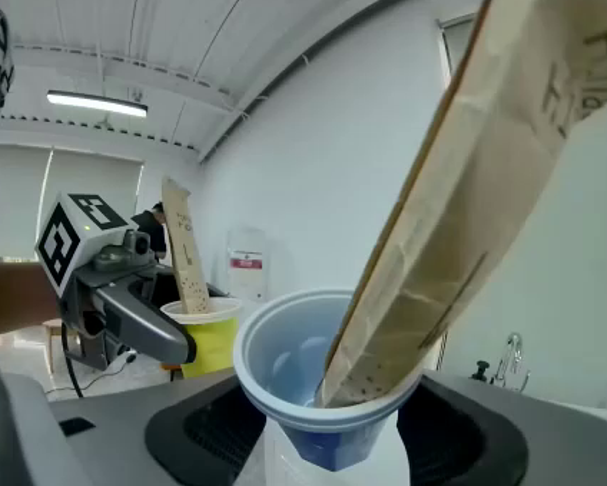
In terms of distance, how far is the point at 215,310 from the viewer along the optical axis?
0.636 feet

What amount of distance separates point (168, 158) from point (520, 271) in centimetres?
453.8

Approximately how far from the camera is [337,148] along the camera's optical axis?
1111 mm

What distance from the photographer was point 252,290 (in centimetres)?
132.7

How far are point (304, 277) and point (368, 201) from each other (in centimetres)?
54.5

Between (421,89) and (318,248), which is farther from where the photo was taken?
(318,248)

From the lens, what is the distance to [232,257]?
4.239 ft

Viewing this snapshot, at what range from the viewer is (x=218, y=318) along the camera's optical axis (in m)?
0.161

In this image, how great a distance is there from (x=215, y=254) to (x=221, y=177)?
3.329ft

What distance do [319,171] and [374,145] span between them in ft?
1.191

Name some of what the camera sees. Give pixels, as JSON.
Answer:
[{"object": "blue cup", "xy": [281, 359]}]

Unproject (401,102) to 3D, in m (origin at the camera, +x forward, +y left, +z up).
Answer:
(0.820, -0.420, 0.640)

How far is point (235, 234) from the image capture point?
52.11 inches

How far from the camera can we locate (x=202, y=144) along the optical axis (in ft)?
10.993

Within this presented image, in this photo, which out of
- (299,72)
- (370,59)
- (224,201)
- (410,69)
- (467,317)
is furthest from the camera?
(224,201)

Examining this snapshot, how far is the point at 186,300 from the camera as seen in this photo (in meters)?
0.181

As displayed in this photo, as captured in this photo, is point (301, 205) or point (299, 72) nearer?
point (301, 205)

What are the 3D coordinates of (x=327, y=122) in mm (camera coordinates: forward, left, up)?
(1208, -127, 723)
